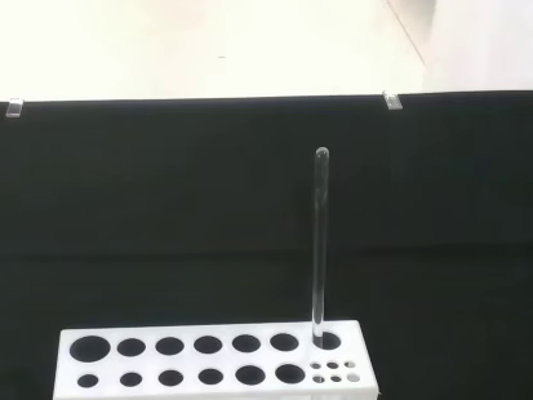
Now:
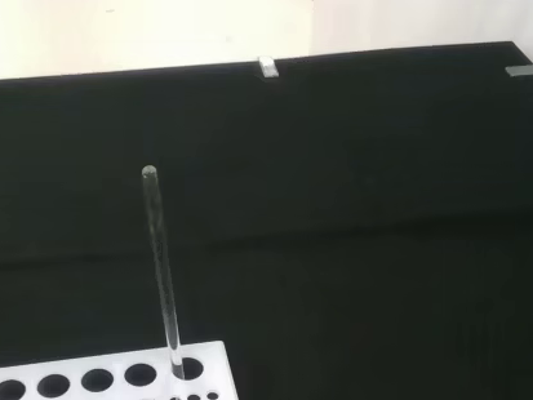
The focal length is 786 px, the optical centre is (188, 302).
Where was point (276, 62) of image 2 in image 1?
[400, 97]
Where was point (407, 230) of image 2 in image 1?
[525, 251]
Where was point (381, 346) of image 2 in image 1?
[498, 350]
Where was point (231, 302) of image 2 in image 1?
[356, 301]
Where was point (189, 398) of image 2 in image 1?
[328, 364]
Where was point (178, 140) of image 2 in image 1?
[307, 159]
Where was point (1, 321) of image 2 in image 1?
[148, 301]
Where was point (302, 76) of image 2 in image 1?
[427, 111]
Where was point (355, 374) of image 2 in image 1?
[473, 372]
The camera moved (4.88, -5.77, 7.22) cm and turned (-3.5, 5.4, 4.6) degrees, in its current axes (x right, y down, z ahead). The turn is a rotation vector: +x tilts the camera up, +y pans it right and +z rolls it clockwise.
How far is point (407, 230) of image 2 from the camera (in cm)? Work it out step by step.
Same point in image 1: (525, 251)
Lens distortion: small
With the camera's turn undone = (525, 251) rotated by (3.5, -5.4, -4.6) degrees = (436, 182)
Disparity in y = 182 − 230 = -48 px
Pixels from centre = 182 − 302 = -120 px
Depth = (focal length × move down − pixels from centre × move ahead) ÷ disparity = (786 × (-5.77) − (-120) × 7.22) ÷ (-48) = (-4535.22 − (-866.4)) ÷ (-48) = -3668.82 ÷ (-48) = 76.4 cm
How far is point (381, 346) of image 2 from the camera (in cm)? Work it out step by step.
Same point in image 1: (498, 350)
Lens distortion: small
With the camera's turn undone = (498, 350) rotated by (3.5, -5.4, -4.6) degrees = (416, 280)
Disparity in y = 280 − 346 = -66 px
Pixels from centre = 280 − 302 = -22 px
Depth = (focal length × move down − pixels from centre × move ahead) ÷ disparity = (786 × (-5.77) − (-22) × 7.22) ÷ (-66) = (-4535.22 − (-158.84)) ÷ (-66) = -4376.38 ÷ (-66) = 66.3 cm
